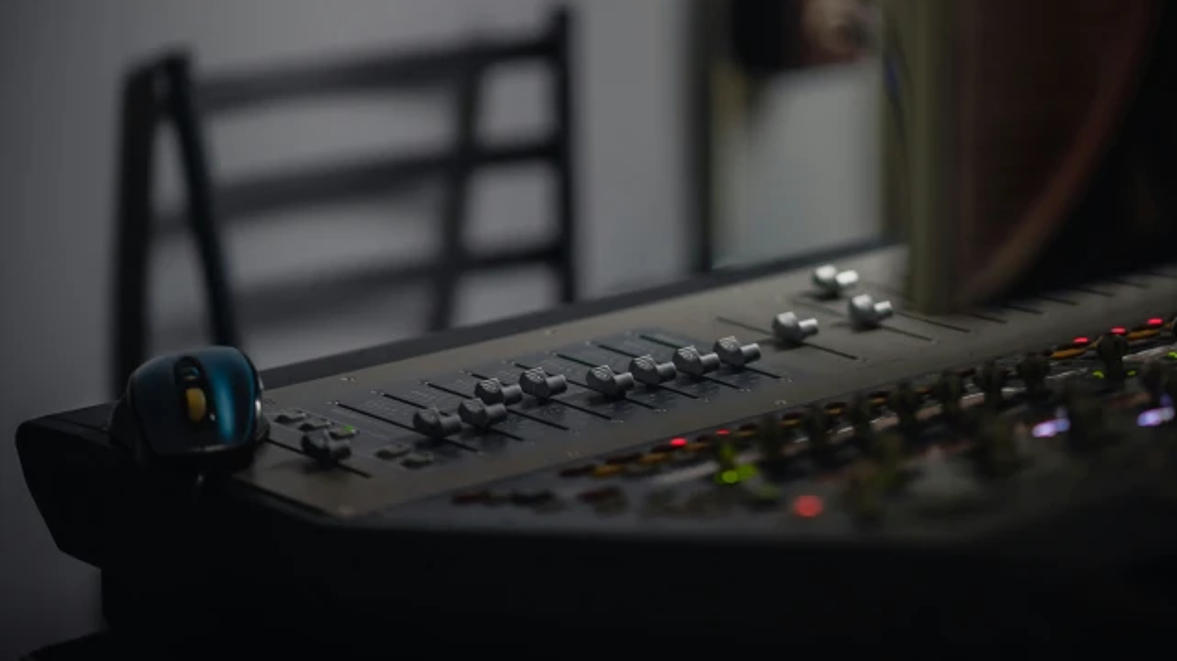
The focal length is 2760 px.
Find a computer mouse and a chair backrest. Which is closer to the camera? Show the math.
Computer mouse: at (193, 410), depth ≈ 142.0 cm
Chair backrest: at (329, 184), depth ≈ 223.7 cm
Comparison: 142.0 < 223.7
Closer to the camera: computer mouse
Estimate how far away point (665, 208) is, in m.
2.518
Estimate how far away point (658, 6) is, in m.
2.457
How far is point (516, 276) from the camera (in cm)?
239.1
